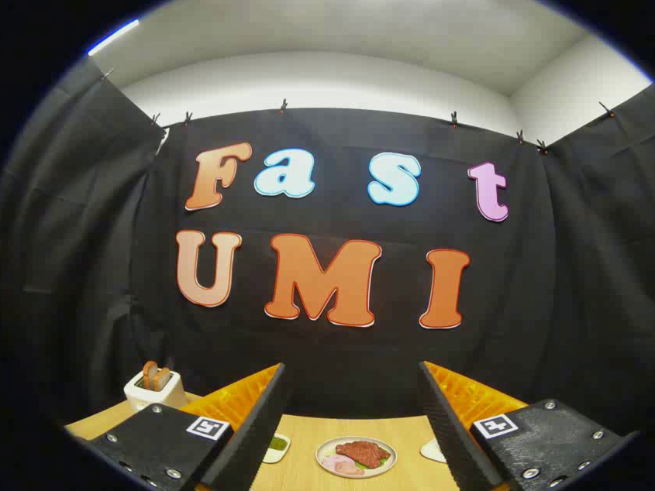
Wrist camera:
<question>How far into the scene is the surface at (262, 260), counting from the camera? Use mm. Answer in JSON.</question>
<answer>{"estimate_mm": 832}</answer>
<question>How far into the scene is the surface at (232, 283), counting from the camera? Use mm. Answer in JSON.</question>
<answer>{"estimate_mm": 826}</answer>
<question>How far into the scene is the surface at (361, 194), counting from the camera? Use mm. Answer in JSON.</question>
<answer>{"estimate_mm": 861}</answer>
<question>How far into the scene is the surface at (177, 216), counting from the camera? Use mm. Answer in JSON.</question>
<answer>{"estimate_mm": 893}</answer>
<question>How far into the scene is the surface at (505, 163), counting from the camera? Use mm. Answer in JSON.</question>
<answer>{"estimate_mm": 895}</answer>
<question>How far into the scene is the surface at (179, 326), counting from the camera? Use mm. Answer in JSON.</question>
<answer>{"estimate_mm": 817}</answer>
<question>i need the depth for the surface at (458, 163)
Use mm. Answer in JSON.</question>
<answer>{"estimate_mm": 883}</answer>
